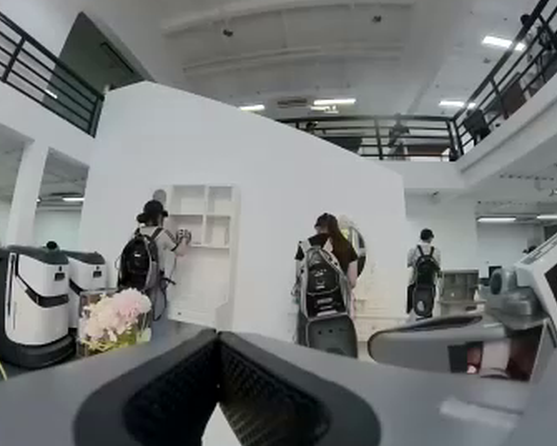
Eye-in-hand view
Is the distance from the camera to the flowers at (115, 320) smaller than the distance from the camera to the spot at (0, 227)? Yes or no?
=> Yes.
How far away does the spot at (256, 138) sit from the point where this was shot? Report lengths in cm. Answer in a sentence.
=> The estimated depth of the spot at (256, 138) from the camera is 279.5 centimeters.
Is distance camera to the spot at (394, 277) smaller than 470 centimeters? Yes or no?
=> Yes.
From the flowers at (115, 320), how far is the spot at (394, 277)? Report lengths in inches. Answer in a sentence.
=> distance from the flowers at (115, 320) to the spot at (394, 277) is roughly 103.1 inches
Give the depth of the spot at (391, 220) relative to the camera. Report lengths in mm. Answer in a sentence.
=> In camera coordinates, the spot at (391, 220) has a depth of 2616 millimeters.
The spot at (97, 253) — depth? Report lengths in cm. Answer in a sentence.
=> The distance from the camera to the spot at (97, 253) is 245.5 centimeters.
